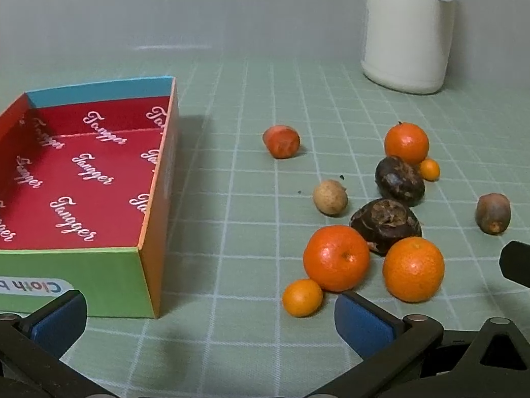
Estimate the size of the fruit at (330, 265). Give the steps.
Physical size ≈ 3.8 cm
Edge pixels: (316, 283), (357, 233)
Size in the image = √((357 − 316)² + (283 − 233)²) = 65 px
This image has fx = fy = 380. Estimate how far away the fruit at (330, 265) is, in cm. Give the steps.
Depth = focal length × physical size ÷ size in the image = 380 × 3.8 ÷ 65 = 22.2 cm
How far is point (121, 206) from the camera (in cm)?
29.7
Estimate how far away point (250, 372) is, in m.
0.18
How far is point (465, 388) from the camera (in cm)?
5.6
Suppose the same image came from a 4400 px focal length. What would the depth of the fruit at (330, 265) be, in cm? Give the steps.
Depth = focal length × physical size ÷ size in the image = 4400 × 3.8 ÷ 65 = 257.2 cm
